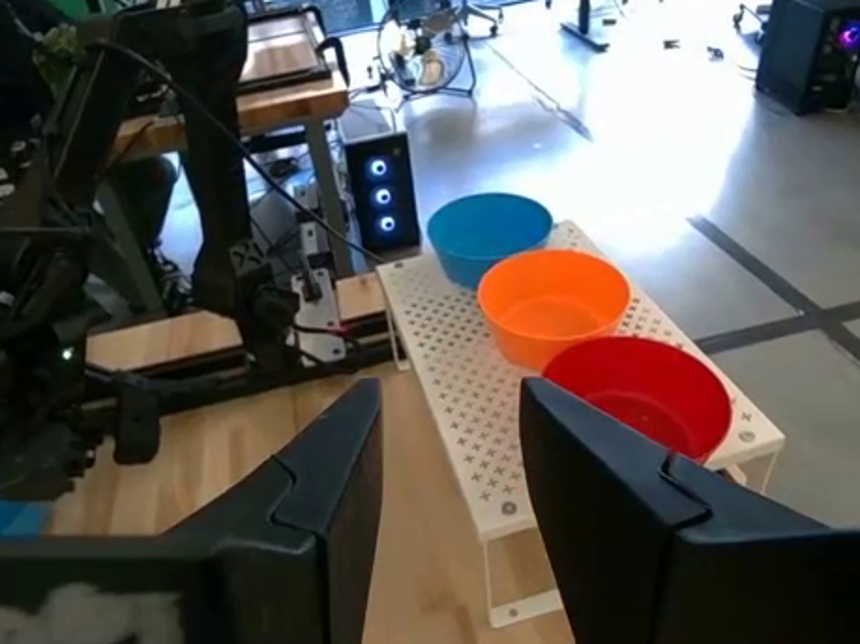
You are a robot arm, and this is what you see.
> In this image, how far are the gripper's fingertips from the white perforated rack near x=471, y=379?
About 38.0 centimeters
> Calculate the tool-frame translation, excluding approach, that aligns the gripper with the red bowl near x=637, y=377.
Right 15.3 centimeters; down 14.5 centimeters
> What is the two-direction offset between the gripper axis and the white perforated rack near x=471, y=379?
Right 3.9 centimeters; down 16.9 centimeters
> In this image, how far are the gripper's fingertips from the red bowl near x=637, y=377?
About 36.1 centimeters
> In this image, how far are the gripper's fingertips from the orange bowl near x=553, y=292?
About 43.1 centimeters
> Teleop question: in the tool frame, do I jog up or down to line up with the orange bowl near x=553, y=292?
Down
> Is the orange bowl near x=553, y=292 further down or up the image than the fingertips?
Up
